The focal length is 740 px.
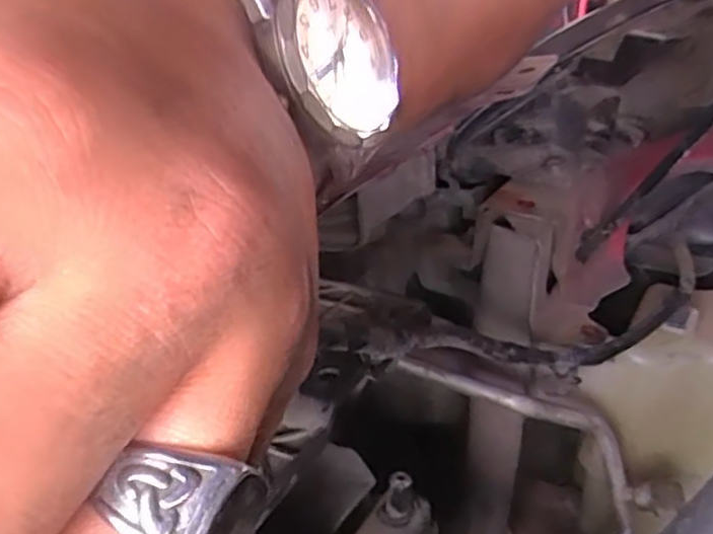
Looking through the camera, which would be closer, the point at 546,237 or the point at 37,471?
the point at 37,471

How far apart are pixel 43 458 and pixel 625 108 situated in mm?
415

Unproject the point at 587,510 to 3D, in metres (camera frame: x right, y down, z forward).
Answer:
(0.153, 0.161, 0.473)

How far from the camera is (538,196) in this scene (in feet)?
1.347

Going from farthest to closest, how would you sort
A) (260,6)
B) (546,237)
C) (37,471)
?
1. (546,237)
2. (260,6)
3. (37,471)

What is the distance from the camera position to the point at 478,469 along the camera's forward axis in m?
0.483

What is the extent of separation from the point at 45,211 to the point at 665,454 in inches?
16.90

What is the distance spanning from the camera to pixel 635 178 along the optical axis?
1.577ft

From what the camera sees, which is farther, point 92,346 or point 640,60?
point 640,60

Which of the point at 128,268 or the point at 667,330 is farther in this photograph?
the point at 667,330

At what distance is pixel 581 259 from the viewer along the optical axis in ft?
1.432

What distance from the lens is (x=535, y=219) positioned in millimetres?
389

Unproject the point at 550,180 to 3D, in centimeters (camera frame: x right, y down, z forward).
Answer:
(11.4, -5.0, 42.7)

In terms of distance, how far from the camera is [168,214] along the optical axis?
0.094 meters

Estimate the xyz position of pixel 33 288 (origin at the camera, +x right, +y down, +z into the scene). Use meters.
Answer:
(-0.039, 0.003, 0.092)

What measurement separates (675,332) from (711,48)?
166mm

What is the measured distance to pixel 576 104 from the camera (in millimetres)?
429

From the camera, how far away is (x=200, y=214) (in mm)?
96

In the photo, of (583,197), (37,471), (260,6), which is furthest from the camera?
(583,197)

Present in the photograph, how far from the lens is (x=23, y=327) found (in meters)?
0.090

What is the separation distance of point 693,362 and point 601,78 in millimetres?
168

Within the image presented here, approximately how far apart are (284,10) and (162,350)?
7.9cm
